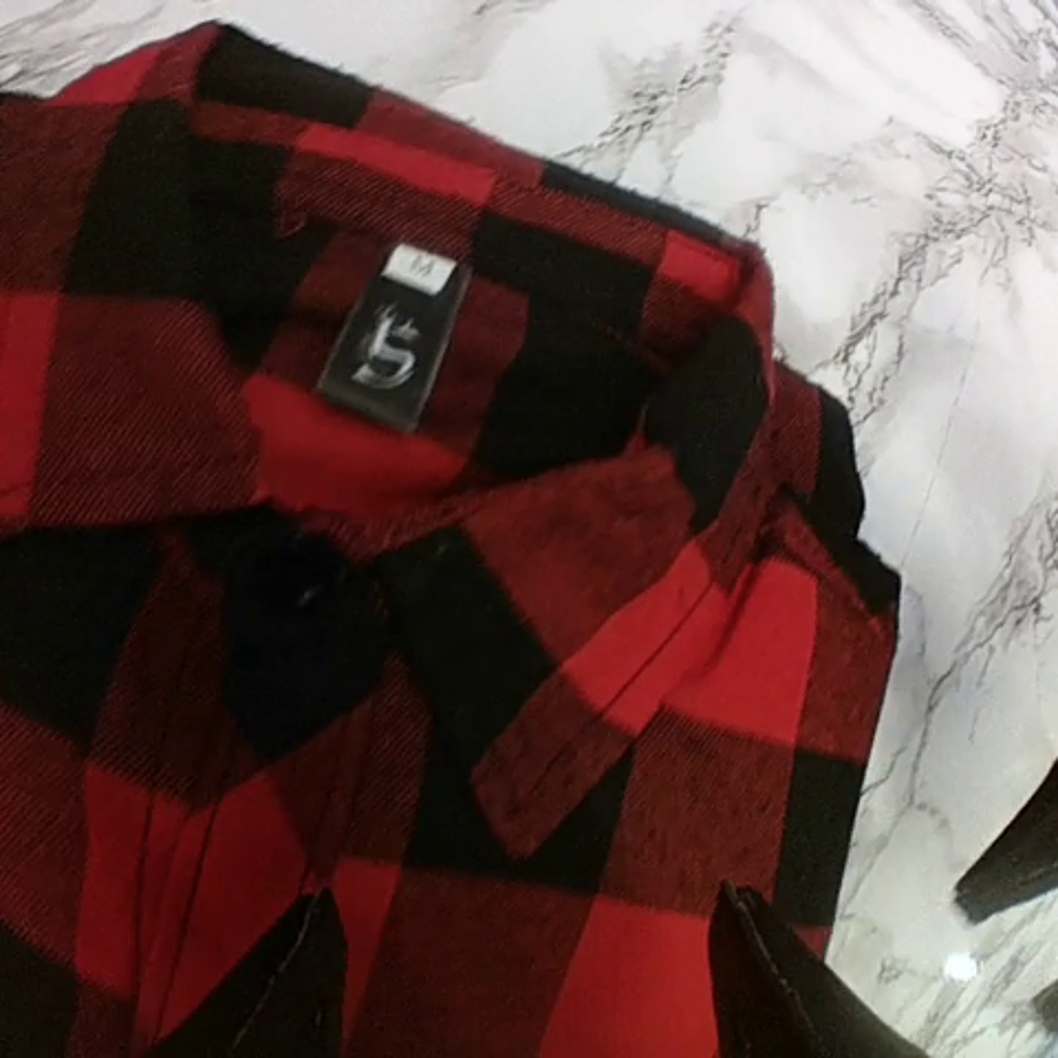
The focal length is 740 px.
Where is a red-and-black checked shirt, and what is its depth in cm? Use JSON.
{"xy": [181, 649], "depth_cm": 10.6}
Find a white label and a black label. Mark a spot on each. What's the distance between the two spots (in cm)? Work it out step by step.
White label: pixel (411, 265), depth ≈ 12.1 cm
Black label: pixel (386, 358), depth ≈ 11.5 cm
Difference across the image ≈ 1.8 cm
Depth difference = 12.1 - 11.5 = 0.6 cm
Total distance = sqrt(difference across the image^2 + depth difference^2) = sqrt(1.8^2 + 0.6^2) = 1.9 cm
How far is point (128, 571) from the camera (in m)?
0.105
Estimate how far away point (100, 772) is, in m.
0.098
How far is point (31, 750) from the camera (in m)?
0.096
